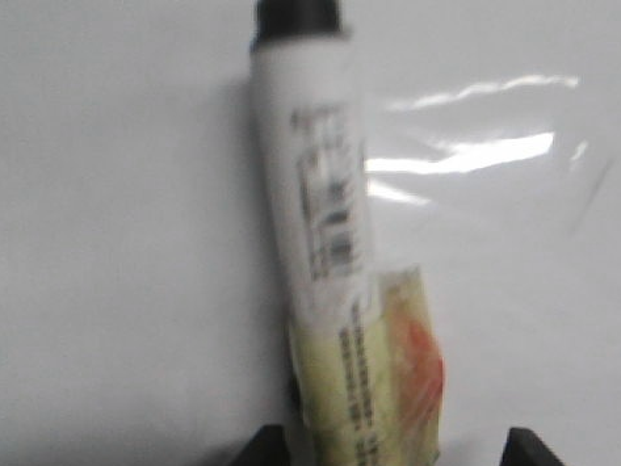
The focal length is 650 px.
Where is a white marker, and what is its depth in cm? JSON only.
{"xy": [307, 114], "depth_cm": 9.0}
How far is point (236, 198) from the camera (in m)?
0.122
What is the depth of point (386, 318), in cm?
10.8
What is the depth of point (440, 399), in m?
0.131
